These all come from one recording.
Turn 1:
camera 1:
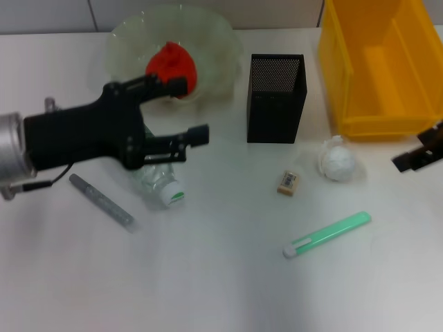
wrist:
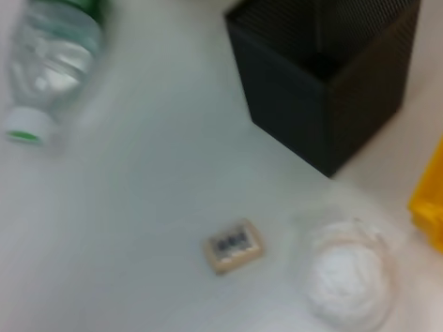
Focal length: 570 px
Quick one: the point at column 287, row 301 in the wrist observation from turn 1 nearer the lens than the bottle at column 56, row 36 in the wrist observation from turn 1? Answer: Yes.
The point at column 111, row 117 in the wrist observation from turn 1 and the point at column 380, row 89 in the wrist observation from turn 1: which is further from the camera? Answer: My answer is the point at column 111, row 117 in the wrist observation from turn 1.
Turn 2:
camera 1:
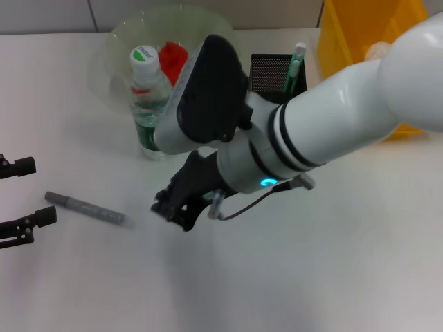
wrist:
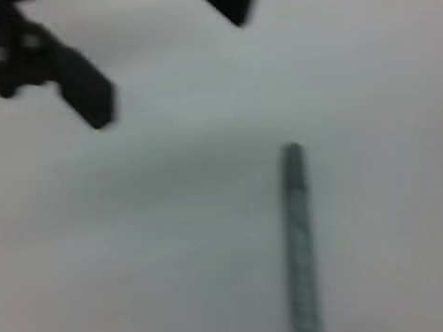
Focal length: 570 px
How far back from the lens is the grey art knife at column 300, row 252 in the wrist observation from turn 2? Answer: It's about 300mm away.
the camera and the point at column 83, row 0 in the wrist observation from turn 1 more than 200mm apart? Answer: Yes.
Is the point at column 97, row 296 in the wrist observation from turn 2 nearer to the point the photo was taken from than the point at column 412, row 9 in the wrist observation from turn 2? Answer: Yes.
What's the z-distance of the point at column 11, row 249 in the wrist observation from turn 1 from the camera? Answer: It's about 379mm away.
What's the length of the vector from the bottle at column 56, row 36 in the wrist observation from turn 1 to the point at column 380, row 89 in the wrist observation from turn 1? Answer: Straight line: 221mm.
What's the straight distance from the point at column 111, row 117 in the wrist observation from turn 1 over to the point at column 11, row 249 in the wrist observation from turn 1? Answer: About 112mm, straight-line.
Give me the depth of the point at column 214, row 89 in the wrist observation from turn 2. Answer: Somewhere near 379mm.
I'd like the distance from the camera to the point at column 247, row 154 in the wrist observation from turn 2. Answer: Roughly 343mm.
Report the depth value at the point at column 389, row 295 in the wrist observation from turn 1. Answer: Maybe 321mm.
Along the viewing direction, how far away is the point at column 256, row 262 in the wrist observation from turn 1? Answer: About 344mm.
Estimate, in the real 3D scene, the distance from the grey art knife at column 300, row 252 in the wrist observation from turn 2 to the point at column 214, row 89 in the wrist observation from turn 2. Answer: They're about 133mm apart.
